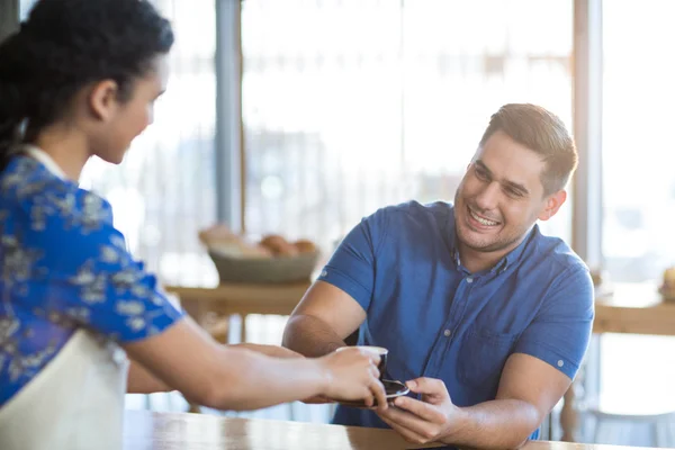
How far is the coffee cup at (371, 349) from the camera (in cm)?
250.5
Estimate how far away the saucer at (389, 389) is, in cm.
252.1
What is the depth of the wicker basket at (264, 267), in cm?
397.5
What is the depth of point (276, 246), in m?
4.022
